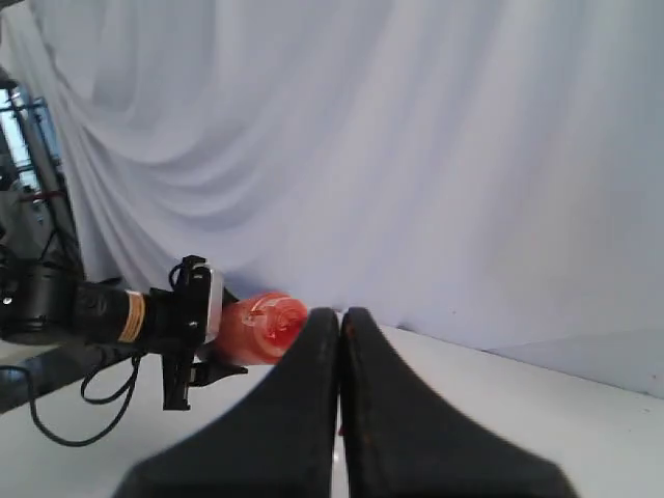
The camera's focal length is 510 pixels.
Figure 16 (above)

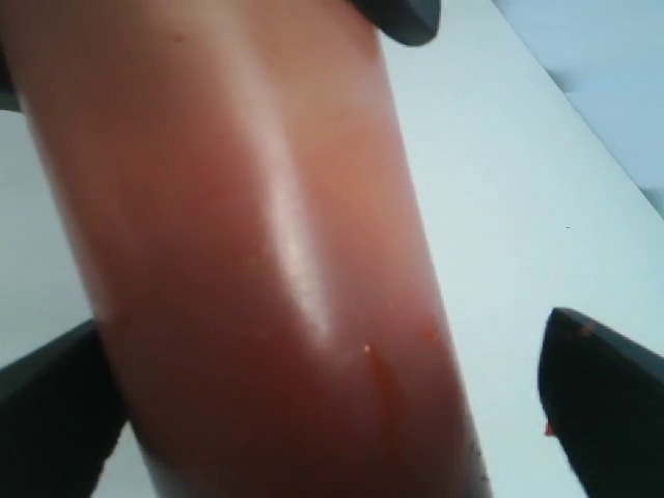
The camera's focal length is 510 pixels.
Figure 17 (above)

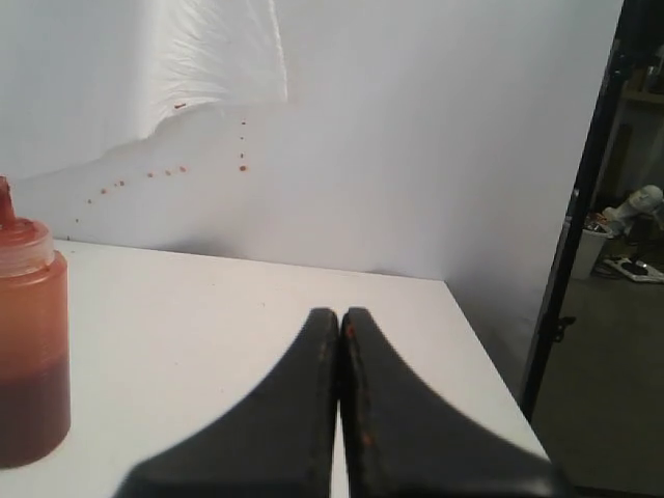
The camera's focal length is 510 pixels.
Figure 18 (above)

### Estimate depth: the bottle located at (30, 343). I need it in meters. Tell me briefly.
0.352 m or so.

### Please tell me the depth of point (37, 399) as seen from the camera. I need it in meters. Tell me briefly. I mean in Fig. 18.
0.372 m or so.

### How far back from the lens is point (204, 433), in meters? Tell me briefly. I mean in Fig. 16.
Roughly 0.065 m from the viewpoint.

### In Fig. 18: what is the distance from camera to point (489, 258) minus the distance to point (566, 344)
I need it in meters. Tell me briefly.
Approximately -1.663 m.

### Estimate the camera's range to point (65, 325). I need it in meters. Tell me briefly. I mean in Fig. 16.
Around 0.365 m.

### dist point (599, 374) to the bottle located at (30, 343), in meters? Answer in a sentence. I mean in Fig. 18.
The distance is about 2.453 m.

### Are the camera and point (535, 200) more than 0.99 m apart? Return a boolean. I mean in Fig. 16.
false

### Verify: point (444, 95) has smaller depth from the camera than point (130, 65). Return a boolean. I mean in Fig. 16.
true

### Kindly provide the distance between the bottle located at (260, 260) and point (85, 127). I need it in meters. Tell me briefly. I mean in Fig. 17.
Straight line: 0.033 m.

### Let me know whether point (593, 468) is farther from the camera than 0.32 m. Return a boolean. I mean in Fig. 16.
true

